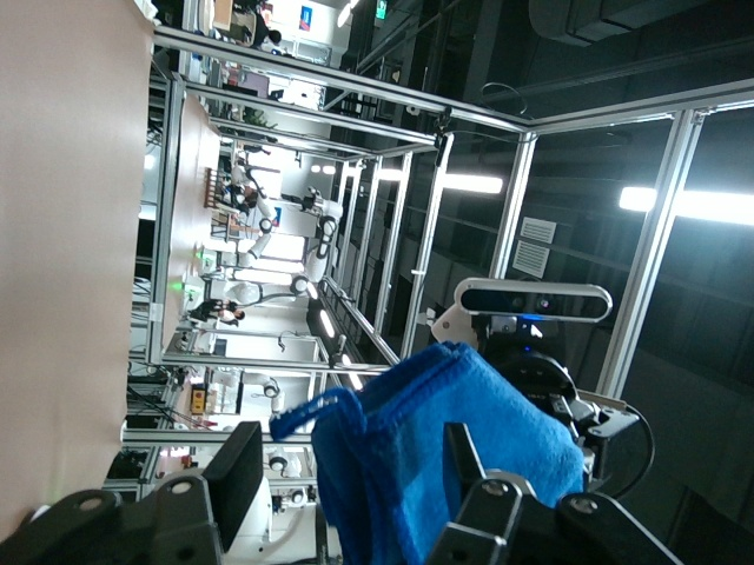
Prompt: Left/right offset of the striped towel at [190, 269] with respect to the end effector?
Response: I can't spot any striped towel.

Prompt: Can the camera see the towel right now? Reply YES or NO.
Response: YES

